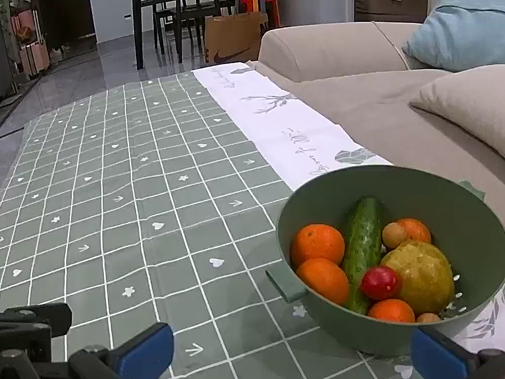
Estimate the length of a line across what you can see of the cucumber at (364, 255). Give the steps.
Actual size ≈ 3.2 cm
Edge pixels: (344, 254), (380, 256)
Apparent size = √((380 − 344)² + (256 − 254)²) = 36 px
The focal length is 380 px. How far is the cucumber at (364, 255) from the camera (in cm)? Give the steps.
Distance from the camera = focal length × actual size ÷ apparent size = 380 × 3.2 ÷ 36 = 33.8 cm
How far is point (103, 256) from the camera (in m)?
0.401
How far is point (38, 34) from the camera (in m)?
3.375
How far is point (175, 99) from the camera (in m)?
0.802
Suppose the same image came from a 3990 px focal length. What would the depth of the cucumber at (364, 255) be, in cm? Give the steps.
Distance from the camera = focal length × actual size ÷ apparent size = 3990 × 3.2 ÷ 36 = 354.7 cm
